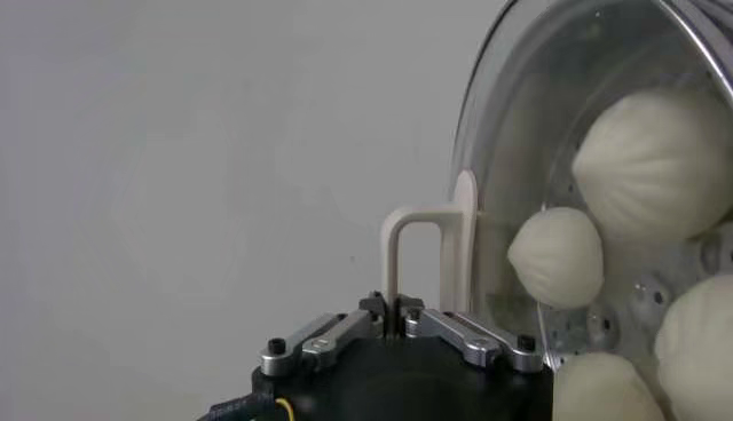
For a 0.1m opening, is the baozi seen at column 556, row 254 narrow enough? Yes.
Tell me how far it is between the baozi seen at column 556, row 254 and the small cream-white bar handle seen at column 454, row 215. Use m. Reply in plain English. Around 0.089m, point to point.
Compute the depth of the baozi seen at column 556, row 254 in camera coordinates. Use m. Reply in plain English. Its depth is about 0.263m.
